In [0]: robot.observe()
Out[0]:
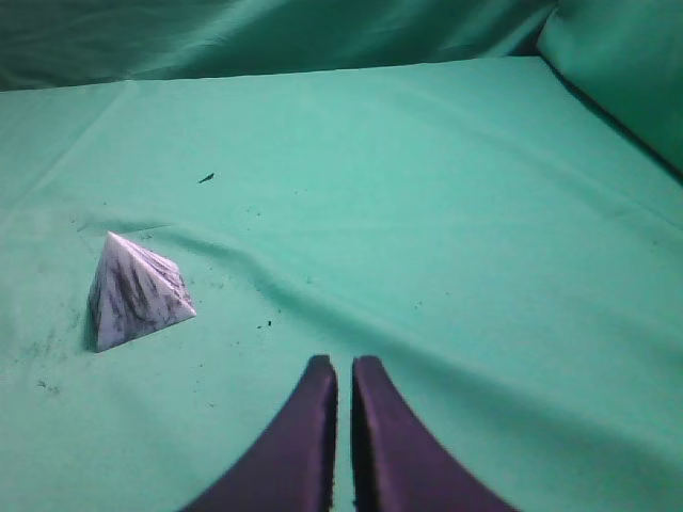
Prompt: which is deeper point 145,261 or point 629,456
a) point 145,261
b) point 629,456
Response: a

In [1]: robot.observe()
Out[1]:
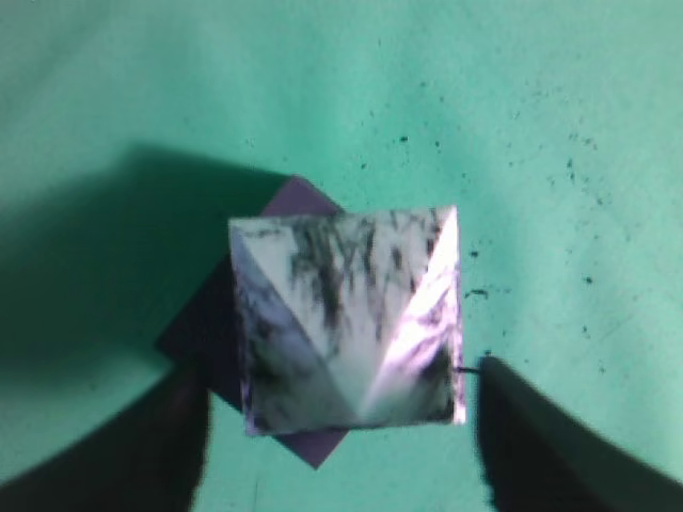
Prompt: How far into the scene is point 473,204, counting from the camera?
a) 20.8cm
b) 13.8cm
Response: a

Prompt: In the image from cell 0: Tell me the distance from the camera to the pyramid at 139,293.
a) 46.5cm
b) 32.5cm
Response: b

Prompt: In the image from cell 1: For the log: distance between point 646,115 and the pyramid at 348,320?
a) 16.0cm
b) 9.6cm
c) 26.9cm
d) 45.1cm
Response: a

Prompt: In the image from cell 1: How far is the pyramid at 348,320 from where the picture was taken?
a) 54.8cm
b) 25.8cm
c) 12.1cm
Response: c

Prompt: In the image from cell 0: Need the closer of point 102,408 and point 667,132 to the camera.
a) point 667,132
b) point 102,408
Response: b

